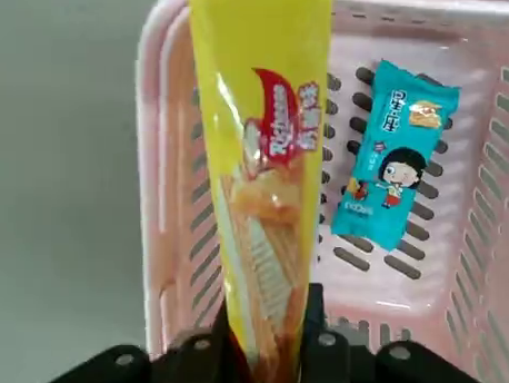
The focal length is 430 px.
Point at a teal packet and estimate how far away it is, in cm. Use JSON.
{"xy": [412, 109], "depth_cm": 27.8}
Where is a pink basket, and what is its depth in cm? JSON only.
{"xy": [501, 274], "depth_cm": 24.2}
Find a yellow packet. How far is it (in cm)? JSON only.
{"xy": [259, 31], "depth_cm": 9.6}
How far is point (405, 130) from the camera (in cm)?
28.1
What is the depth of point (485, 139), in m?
0.29
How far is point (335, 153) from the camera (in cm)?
33.1
